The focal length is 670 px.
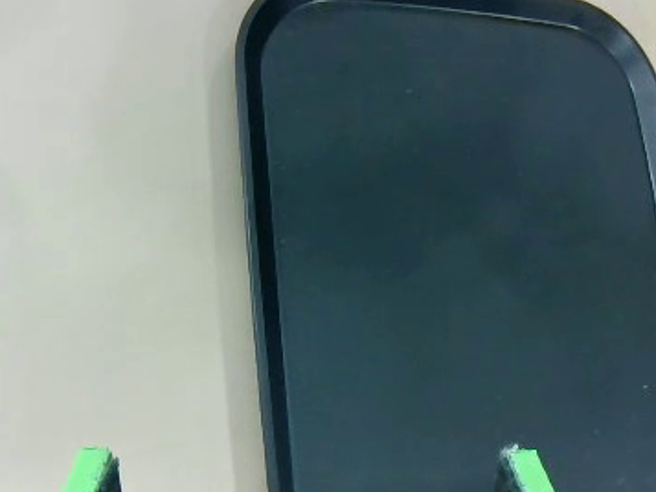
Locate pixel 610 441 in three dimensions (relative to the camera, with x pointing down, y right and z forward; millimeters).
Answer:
(108, 160, 338)

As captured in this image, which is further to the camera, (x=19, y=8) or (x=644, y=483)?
(x=644, y=483)

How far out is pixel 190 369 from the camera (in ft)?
0.948

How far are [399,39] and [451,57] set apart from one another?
0.031m

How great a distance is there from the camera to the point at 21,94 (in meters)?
0.291

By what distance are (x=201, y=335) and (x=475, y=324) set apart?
13.6cm

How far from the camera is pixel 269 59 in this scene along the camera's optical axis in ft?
1.066

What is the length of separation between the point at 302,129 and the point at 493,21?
141 millimetres

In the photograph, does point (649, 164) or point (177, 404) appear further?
point (649, 164)

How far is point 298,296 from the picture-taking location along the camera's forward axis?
0.306m

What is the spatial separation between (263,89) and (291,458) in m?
0.177

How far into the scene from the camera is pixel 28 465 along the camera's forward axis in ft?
0.856

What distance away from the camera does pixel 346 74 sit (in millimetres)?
334

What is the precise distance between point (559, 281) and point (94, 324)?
0.240 m

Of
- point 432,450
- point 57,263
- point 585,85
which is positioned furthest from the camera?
point 585,85

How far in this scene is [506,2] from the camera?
367 mm

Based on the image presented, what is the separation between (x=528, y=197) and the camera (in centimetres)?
35.1

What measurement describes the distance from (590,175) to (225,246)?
0.215 m

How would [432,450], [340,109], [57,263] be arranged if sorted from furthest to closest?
[340,109]
[432,450]
[57,263]

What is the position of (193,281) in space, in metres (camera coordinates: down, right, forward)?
(0.016, -0.061, 0.297)

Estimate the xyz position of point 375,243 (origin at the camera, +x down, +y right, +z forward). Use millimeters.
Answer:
(-1, 23, 321)

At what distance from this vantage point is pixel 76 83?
0.982 ft
